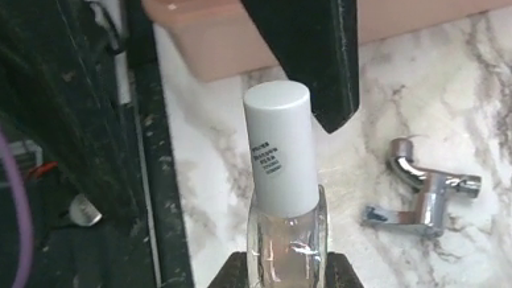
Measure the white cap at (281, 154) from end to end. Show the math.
Actual size ≈ 3.3 cm
Edge pixels: (274, 81), (288, 217)
Size in the image = √((288 - 274)² + (217 - 81)²) = 137 px
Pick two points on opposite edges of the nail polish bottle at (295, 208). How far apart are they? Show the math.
Actual size ≈ 1.9 cm
Edge pixels: (251, 209), (325, 208)
Size in the image = √((325 - 251)² + (209 - 208)²) = 74 px
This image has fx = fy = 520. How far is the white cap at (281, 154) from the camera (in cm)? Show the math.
Depth = focal length × actual size / size in the image = 520 × 3.3 / 137 = 12.5 cm
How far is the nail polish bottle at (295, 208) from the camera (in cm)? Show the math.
Depth = focal length × actual size / size in the image = 520 × 1.9 / 74 = 13.4 cm
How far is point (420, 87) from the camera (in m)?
0.489
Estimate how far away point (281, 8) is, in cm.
13.8
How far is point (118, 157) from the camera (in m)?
0.101
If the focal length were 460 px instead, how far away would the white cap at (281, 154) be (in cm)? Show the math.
Depth = focal length × actual size / size in the image = 460 × 3.3 / 137 = 11.1 cm
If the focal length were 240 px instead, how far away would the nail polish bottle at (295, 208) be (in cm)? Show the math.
Depth = focal length × actual size / size in the image = 240 × 1.9 / 74 = 6.2 cm
